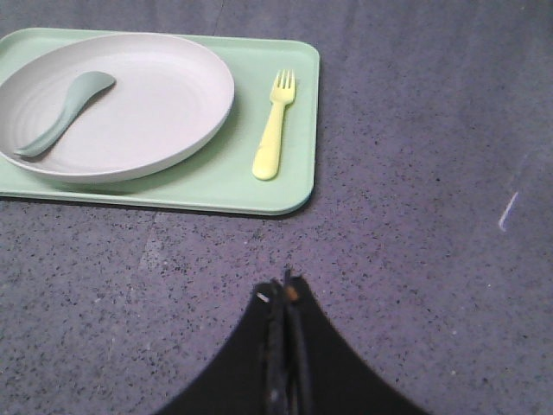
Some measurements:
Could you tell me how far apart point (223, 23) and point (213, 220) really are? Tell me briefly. Close to 33.8 cm.
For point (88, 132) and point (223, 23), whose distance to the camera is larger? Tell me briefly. Point (223, 23).
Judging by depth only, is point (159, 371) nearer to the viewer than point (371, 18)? yep
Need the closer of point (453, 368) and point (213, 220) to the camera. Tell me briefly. Point (453, 368), it seems.
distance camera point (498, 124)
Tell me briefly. The depth is 42.2 cm.
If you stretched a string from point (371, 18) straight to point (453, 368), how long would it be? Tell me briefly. Just about 46.9 cm.
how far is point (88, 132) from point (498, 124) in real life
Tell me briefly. roughly 39.7 cm
